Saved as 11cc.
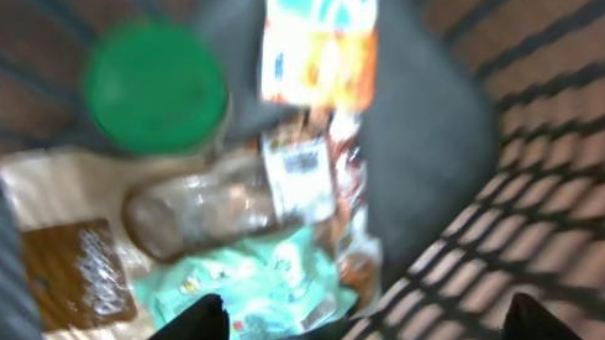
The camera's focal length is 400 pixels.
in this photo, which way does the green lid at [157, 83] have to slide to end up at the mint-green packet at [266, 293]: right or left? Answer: right
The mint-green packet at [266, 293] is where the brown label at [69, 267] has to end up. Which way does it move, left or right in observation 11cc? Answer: right
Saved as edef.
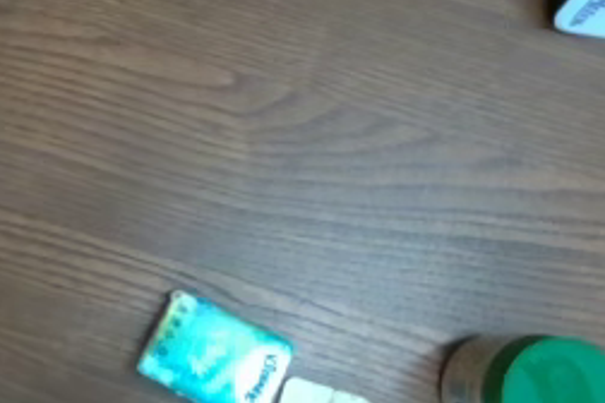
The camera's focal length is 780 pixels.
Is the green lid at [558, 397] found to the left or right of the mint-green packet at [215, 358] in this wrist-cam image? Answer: right
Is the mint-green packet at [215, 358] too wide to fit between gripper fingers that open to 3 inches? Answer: No
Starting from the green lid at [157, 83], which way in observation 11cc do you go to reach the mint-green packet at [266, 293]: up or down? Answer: down
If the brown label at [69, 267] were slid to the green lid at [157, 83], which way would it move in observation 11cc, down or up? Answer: up
